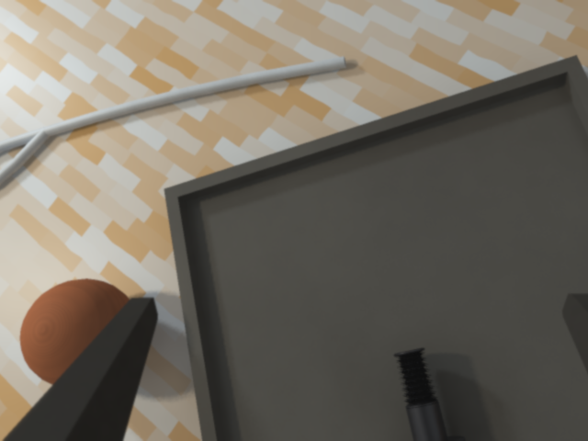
The ball @ (66, 323) appears at a camera distance of twenty-four centimetres.
The depth of the tray @ (428, 267) is twenty-six centimetres.
distance from the ball @ (66, 323) to the tray @ (428, 267) is roughly eighteen centimetres
The camera sees point (350, 166) at a depth of twenty-eight centimetres.
The real-world distance between the bolt @ (422, 399) and point (501, 119) is approximately fifteen centimetres.
